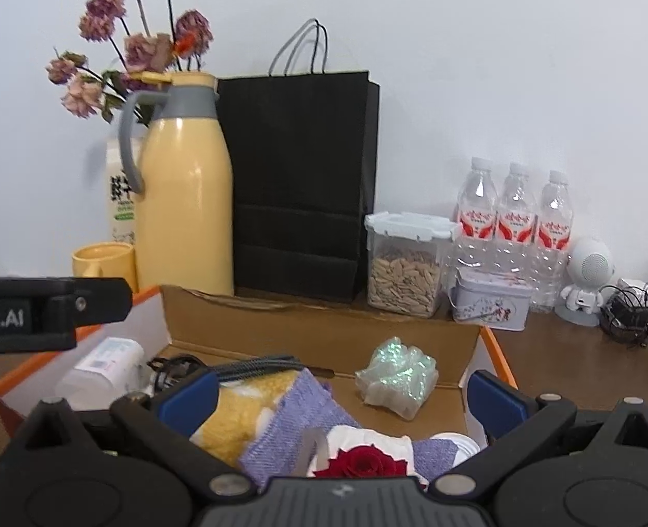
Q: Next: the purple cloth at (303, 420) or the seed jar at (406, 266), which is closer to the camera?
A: The closer one is the purple cloth.
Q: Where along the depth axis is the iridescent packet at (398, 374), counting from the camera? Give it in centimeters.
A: Close to 28.5 cm.
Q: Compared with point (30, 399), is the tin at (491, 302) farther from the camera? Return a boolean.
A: true
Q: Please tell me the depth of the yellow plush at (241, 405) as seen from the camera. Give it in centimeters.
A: Around 21.9 cm.
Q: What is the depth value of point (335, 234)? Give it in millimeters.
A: 536 mm from the camera.
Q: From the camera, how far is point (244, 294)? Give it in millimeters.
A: Somewhere near 563 mm.
